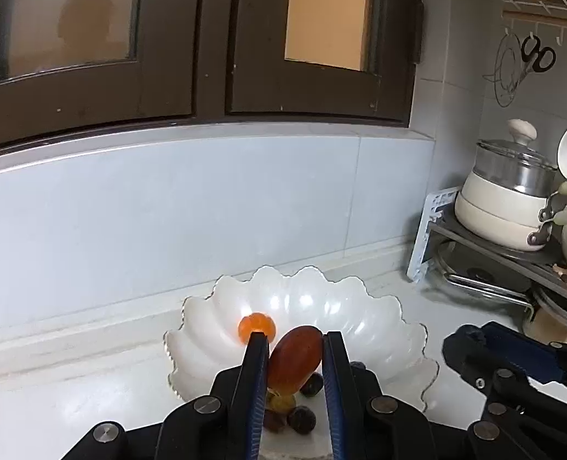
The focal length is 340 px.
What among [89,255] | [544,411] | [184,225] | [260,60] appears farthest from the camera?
[260,60]

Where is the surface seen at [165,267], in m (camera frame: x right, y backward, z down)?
(-0.146, -0.395, 0.045)

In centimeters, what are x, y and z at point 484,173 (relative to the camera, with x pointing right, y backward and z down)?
(30.6, -44.7, -9.3)

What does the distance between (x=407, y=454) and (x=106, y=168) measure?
35.2cm

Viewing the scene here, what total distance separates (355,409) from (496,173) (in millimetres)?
476

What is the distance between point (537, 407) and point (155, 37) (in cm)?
46.3

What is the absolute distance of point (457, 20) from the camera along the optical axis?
462 millimetres

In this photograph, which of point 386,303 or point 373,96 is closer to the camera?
point 386,303

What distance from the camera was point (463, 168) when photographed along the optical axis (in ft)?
2.054

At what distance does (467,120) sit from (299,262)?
17.45 inches

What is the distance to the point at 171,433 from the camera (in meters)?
0.063

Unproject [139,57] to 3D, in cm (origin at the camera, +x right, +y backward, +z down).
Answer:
(-17.2, -34.1, -20.9)

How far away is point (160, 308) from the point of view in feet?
1.313

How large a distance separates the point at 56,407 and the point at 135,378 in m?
0.108

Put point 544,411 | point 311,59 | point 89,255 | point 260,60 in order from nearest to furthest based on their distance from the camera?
point 544,411
point 89,255
point 260,60
point 311,59

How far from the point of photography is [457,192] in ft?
1.798

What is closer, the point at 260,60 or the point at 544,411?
the point at 544,411

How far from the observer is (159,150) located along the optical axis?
0.337m

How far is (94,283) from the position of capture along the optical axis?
0.351 m

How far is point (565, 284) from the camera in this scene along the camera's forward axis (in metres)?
0.344

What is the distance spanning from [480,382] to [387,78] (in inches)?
21.25

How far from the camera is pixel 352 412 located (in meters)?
0.075

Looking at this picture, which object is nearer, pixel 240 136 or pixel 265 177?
pixel 240 136
